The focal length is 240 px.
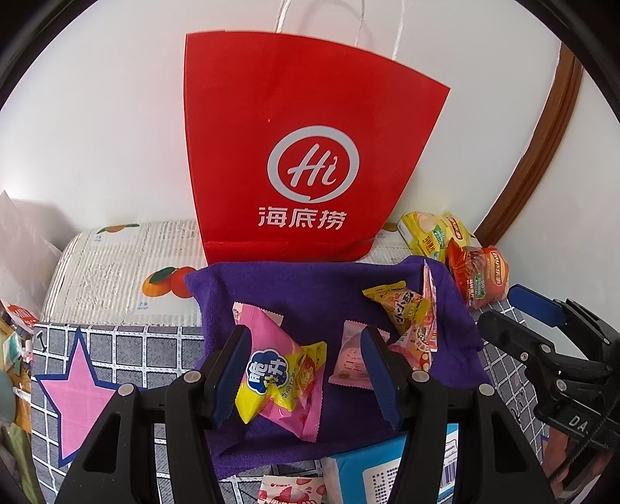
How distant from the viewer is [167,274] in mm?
278

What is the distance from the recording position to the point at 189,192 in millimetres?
311

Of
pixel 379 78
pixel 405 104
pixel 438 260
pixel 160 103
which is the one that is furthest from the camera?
pixel 438 260

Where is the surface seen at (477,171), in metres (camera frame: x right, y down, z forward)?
(0.379, -0.213, 0.387)

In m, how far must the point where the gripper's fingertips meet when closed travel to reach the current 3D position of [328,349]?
0.138

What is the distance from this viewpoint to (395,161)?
0.675ft

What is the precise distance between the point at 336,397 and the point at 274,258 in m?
0.178

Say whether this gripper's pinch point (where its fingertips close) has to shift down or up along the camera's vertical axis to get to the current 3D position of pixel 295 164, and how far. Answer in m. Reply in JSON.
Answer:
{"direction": "up", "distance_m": 0.127}

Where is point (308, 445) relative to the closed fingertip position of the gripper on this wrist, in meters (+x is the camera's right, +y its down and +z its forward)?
(0.003, 0.122, 0.039)

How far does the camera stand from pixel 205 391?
7.0 cm

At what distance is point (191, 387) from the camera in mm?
68

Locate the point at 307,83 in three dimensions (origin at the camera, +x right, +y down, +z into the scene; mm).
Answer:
(2, -136, 136)

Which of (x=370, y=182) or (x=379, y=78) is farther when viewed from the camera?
(x=370, y=182)

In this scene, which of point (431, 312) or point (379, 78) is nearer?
point (379, 78)

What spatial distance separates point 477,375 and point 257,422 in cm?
27.6

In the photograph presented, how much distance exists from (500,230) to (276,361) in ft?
2.244

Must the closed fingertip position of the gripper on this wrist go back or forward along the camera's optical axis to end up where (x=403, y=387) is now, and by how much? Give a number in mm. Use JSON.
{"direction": "back", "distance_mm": 60}

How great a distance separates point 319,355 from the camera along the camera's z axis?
0.230m

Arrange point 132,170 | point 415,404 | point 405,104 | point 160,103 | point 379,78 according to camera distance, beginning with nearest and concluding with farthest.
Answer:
point 415,404
point 379,78
point 405,104
point 160,103
point 132,170

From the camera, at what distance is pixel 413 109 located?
160mm

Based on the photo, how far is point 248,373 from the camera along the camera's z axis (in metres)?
0.173

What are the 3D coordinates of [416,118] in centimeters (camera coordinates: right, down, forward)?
(10.2, -13.8, 16.8)

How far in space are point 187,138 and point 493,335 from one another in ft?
0.834

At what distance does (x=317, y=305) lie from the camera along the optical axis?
0.924ft

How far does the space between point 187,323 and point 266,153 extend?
0.199m

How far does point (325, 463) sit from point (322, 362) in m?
0.106
